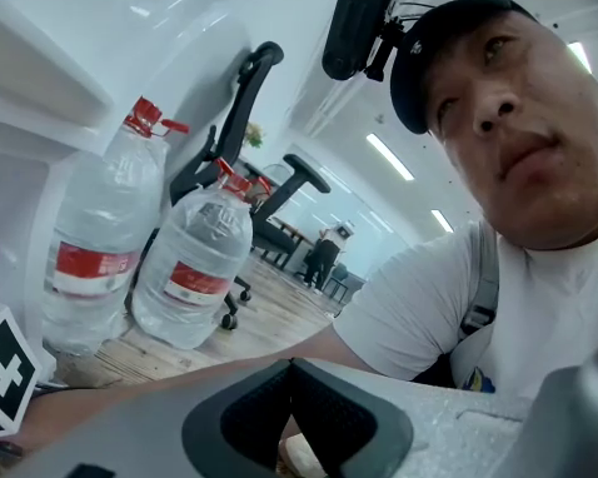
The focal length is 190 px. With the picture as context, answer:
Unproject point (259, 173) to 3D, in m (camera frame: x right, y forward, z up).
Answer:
(-0.246, 1.169, 0.420)

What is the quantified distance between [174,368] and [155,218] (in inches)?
14.91

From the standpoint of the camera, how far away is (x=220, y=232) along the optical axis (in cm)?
44.8

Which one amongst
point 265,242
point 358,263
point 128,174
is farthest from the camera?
point 358,263

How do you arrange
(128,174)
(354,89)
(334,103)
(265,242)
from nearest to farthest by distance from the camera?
(128,174), (265,242), (354,89), (334,103)

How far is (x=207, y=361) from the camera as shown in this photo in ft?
1.515

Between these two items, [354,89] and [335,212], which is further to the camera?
[335,212]

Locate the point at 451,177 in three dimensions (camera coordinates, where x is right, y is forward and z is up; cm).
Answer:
(309.8, 326.8, 133.8)

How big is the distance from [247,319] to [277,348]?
0.721 feet

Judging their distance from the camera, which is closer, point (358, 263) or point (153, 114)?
point (153, 114)

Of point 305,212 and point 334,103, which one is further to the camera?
point 305,212

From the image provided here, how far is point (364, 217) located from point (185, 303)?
406.4 centimetres

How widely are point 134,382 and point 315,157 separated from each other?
415.0cm

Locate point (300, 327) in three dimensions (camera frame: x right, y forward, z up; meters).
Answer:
(0.016, 1.250, -0.624)

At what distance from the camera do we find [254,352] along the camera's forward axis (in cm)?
65.6

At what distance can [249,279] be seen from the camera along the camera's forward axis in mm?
1637

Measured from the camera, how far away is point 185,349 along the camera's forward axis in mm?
449

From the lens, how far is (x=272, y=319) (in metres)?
1.085

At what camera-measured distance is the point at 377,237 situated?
4.113 m

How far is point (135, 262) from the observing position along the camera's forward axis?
347mm

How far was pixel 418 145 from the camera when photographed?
10.099ft

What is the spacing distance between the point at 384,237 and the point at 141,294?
4.446 m

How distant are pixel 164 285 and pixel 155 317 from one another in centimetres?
10.1
